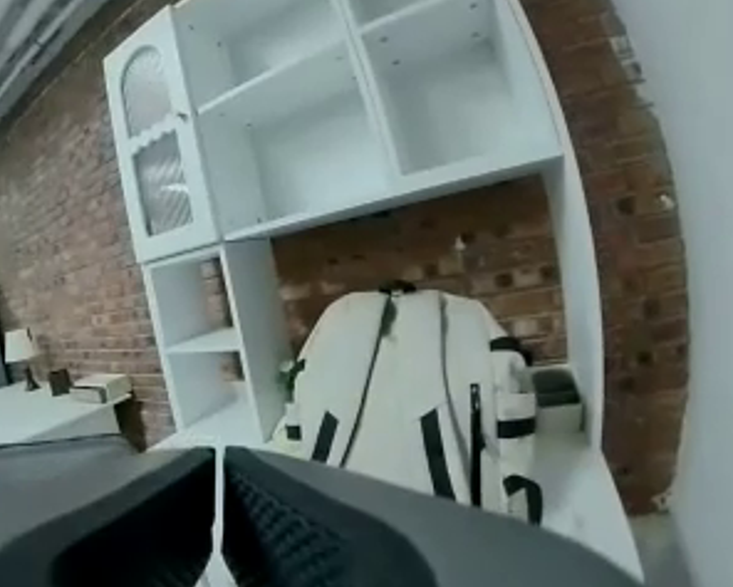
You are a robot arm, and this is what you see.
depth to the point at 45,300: 1525 millimeters.
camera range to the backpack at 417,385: 570 millimeters.
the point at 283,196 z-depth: 996 millimeters.
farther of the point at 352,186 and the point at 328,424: The point at 352,186.
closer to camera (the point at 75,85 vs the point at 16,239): The point at 75,85.
